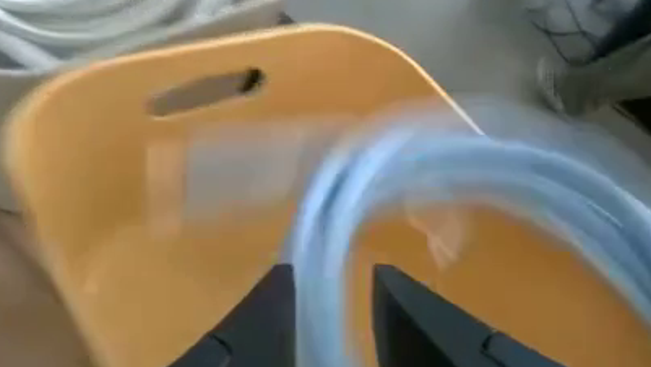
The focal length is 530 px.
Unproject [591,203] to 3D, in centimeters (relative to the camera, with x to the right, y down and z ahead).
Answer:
(8.3, 0.7, 17.0)

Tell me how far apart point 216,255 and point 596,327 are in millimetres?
139

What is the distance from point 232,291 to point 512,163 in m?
0.112

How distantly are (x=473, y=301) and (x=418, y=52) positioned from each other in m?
1.824

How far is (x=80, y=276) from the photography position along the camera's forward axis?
180 millimetres

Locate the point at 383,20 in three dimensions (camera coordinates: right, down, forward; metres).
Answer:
(0.210, -0.597, 1.983)

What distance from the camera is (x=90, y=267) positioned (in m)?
0.184

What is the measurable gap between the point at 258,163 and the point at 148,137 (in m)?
0.050

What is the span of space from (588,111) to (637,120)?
0.284 m

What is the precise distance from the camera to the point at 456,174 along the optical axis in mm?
168

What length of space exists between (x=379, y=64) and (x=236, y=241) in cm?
9.1

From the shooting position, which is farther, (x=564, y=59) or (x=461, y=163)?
(x=564, y=59)

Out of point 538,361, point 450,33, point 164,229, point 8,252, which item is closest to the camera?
point 538,361

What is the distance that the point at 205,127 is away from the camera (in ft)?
0.620

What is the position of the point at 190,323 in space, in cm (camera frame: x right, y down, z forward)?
(-5.0, 5.2, 19.1)

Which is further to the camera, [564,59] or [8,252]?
[564,59]

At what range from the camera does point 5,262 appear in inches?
7.05

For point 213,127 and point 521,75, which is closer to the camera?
point 213,127

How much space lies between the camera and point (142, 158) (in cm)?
17.7

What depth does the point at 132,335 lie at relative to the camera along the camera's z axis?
17.9cm

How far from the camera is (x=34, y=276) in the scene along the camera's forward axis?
0.179m

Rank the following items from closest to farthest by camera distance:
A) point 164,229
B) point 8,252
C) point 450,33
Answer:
point 8,252 < point 164,229 < point 450,33

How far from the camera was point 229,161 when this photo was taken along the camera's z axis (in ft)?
0.674
